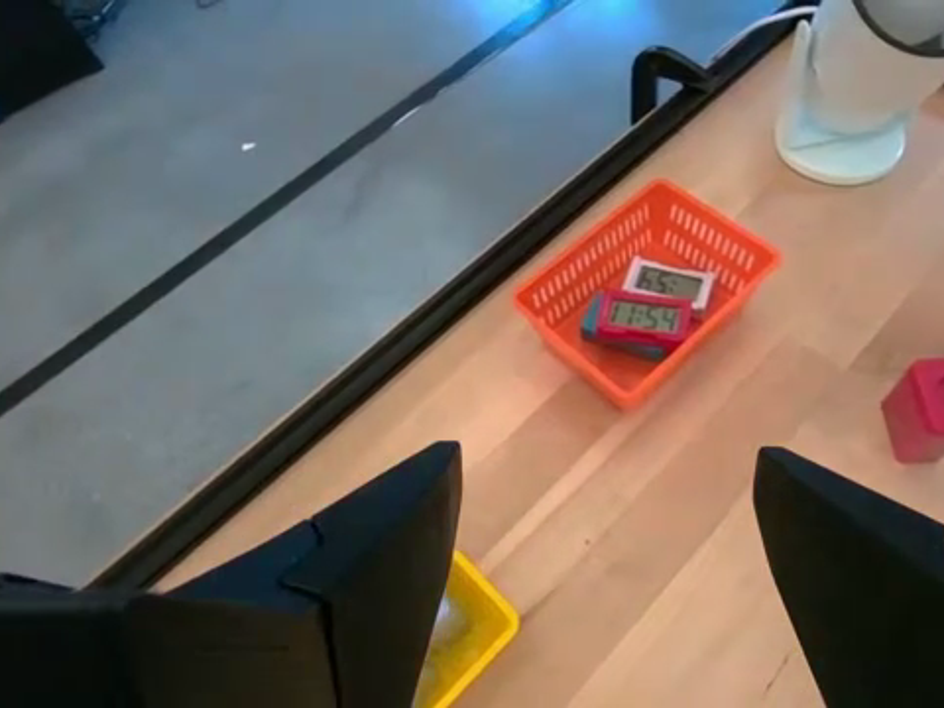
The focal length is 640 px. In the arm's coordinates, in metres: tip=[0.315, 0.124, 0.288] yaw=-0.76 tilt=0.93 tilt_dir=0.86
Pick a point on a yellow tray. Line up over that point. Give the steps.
Yellow tray: at (465, 589)
Spot straight below the gripper: (600, 682)
Offset right in the image ≈ -0.076 m
Offset up in the image ≈ 0.046 m
Image right, in the arm's axes = (cos(yaw), sin(yaw)) = (cos(-0.76), sin(-0.76)) = (0.725, -0.689)
Image up, in the arm's axes = (-sin(yaw), cos(yaw)) = (0.689, 0.725)
Move = offset right * image right + offset up * image up = -0.076 * (0.725, -0.689) + 0.046 * (0.689, 0.725) = (-0.023, 0.086) m
Target = tip + move = (0.315, 0.124) + (-0.023, 0.086) = (0.292, 0.210) m
Length of the move = sqrt((-0.023)^2 + 0.086^2) = 0.089 m
Lined up before moving (within 0.02 m)? 0.089 >= 0.02, so no
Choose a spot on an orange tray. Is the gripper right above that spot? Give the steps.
Orange tray: at (665, 227)
Spot straight below the gripper: (600, 682)
Offset right in the image ≈ 0.064 m
Offset up in the image ≈ 0.310 m
Image right, in the arm's axes = (cos(yaw), sin(yaw)) = (cos(-0.76), sin(-0.76)) = (0.725, -0.689)
Image up, in the arm's axes = (-sin(yaw), cos(yaw)) = (0.689, 0.725)
Move = offset right * image right + offset up * image up = 0.064 * (0.725, -0.689) + 0.310 * (0.689, 0.725) = (0.260, 0.181) m
Target = tip + move = (0.315, 0.124) + (0.260, 0.181) = (0.575, 0.305) m
Length of the move = sqrt(0.260^2 + 0.181^2) = 0.317 m
Lined up (within 0.02 m)? 0.317 >= 0.02, so no
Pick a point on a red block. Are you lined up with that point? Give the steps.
Red block: at (927, 404)
Spot straight below the gripper: (600, 682)
Offset right in the image ≈ 0.194 m
Offset up in the image ≈ 0.135 m
Image right, in the arm's axes = (cos(yaw), sin(yaw)) = (cos(-0.76), sin(-0.76)) = (0.725, -0.689)
Image up, in the arm's axes = (-sin(yaw), cos(yaw)) = (0.689, 0.725)
Move = offset right * image right + offset up * image up = 0.194 * (0.725, -0.689) + 0.135 * (0.689, 0.725) = (0.234, -0.036) m
Target = tip + move = (0.315, 0.124) + (0.234, -0.036) = (0.549, 0.088) m
Length of the move = sqrt(0.234^2 + (-0.036)^2) = 0.237 m
Lined up (within 0.02 m)? 0.237 >= 0.02, so no
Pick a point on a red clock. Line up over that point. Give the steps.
Red clock: at (644, 317)
Spot straight below the gripper: (600, 682)
Offset right in the image ≈ 0.040 m
Offset up in the image ≈ 0.223 m
Image right, in the arm's axes = (cos(yaw), sin(yaw)) = (cos(-0.76), sin(-0.76)) = (0.725, -0.689)
Image up, in the arm's axes = (-sin(yaw), cos(yaw)) = (0.689, 0.725)
Move = offset right * image right + offset up * image up = 0.040 * (0.725, -0.689) + 0.223 * (0.689, 0.725) = (0.183, 0.134) m
Target = tip + move = (0.315, 0.124) + (0.183, 0.134) = (0.498, 0.258) m
Length of the move = sqrt(0.183^2 + 0.134^2) = 0.227 m
Lined up before moving (within 0.02 m)? 0.227 >= 0.02, so no
